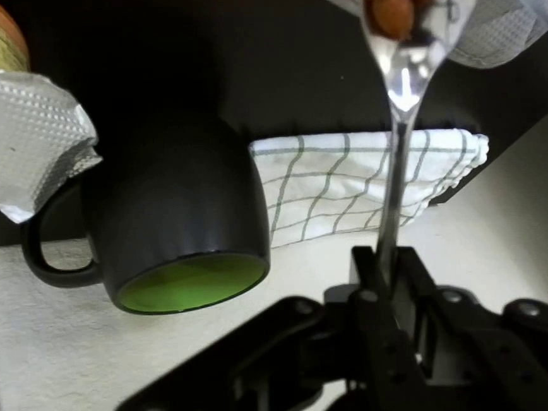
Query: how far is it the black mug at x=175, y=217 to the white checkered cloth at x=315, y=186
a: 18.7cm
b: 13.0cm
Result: a
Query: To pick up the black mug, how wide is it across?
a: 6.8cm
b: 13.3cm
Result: b
